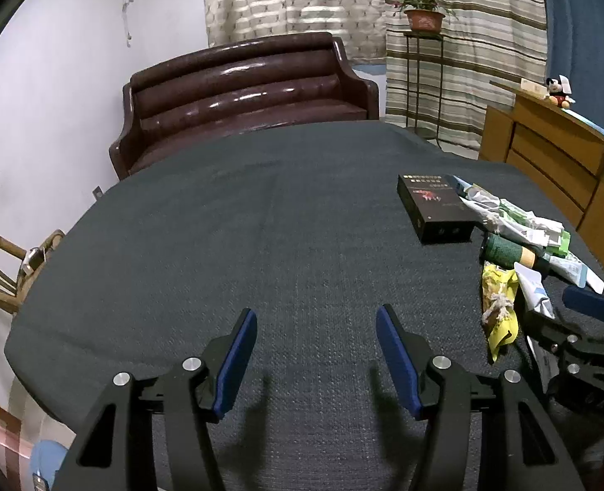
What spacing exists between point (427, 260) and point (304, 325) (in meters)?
0.112

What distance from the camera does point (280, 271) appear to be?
19.9 cm

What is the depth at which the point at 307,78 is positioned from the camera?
179.6 cm

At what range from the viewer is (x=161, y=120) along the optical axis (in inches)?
63.65

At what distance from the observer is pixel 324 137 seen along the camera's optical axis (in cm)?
45.6

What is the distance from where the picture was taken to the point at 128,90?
1388mm

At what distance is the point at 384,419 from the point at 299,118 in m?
1.678

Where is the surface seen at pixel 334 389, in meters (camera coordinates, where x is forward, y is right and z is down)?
(0.126, 0.017, 0.080)

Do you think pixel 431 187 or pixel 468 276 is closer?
pixel 468 276

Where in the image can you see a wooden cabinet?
(562, 170)

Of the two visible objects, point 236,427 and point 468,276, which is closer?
point 236,427

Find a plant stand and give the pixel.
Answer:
(423, 36)

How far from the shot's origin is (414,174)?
30.2 centimetres

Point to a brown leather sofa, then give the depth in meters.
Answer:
(246, 95), 1.711 meters

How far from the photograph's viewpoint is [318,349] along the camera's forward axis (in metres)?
0.146

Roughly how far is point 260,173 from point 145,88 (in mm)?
2027

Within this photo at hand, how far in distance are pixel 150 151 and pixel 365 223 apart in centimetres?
184.1

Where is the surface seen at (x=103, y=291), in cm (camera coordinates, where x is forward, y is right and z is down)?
(20.3, -20.6, 4.5)

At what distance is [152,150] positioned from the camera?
1.510 meters

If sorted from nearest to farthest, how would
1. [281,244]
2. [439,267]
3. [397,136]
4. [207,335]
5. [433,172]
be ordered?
[207,335] → [439,267] → [281,244] → [433,172] → [397,136]
